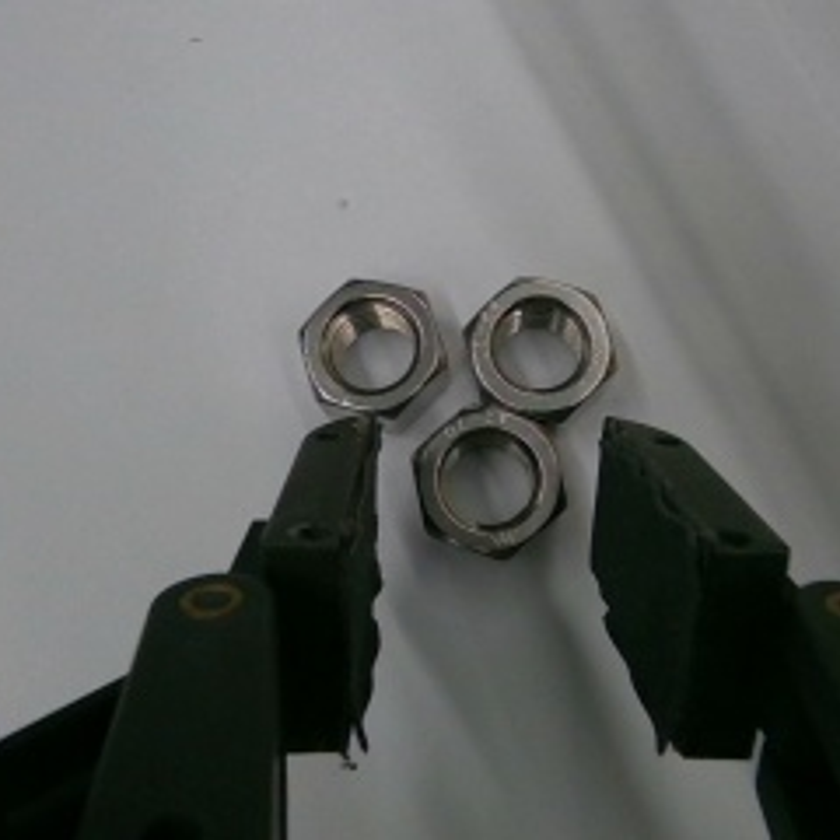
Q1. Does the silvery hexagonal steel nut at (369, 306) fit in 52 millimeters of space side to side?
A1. Yes.

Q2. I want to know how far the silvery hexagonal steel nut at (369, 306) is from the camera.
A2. 11.9 centimeters.

